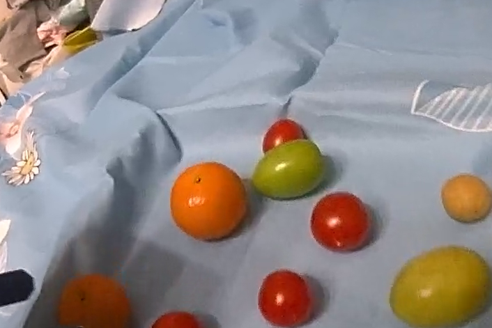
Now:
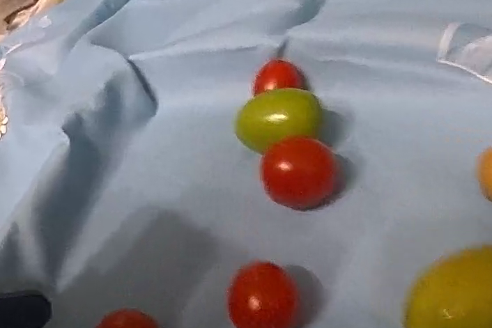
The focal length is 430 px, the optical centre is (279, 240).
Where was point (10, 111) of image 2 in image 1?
[44, 154]
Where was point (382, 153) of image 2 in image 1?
[370, 187]
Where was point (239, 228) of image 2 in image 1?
[261, 247]
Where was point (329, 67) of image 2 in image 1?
[325, 121]
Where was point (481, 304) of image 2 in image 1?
[444, 284]
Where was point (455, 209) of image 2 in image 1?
[426, 226]
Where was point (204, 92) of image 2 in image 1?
[223, 142]
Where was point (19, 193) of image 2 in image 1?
[62, 225]
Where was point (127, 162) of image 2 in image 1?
[161, 199]
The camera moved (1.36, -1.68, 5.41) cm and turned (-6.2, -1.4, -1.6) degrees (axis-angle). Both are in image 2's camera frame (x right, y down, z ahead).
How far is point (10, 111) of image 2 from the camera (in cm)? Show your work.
Match in image 1: (44, 154)
Lens distortion: too large to triangulate
Depth by eye: about 29.3 cm
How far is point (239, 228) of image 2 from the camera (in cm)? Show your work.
Match in image 1: (261, 247)
Lens distortion: small
With the camera's turn undone = (261, 247) rotated by (6.2, 1.4, 1.6) degrees = (272, 200)
Shift in x = 272 - 239 = 33 px
Pixels from centre = 272 - 279 = -7 px
Depth = (focal length * move right - pixels from centre * move ahead) / shift = (430 * 1.36 - (-7) * 5.41) / 33 = (584.8 - (-37.87)) / 33 = 622.67 / 33 = 18.9 cm
